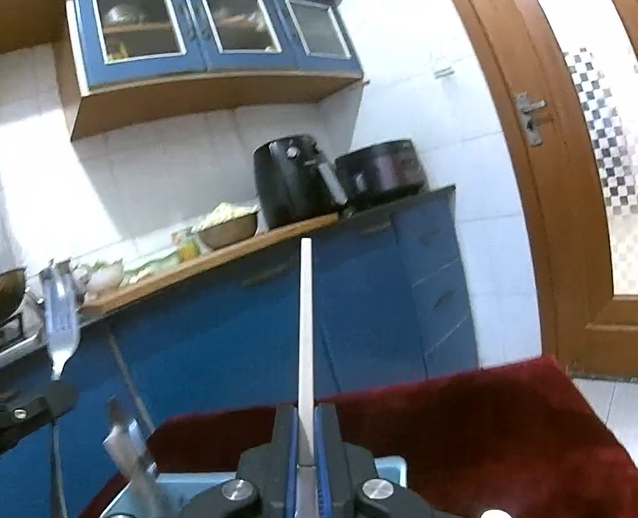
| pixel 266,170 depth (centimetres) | 120.0 |
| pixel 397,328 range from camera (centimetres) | 113.3 |
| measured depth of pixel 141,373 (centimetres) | 63.6 |
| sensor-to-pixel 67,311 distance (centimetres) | 19.8 |
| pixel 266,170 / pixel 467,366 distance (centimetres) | 106.6 |
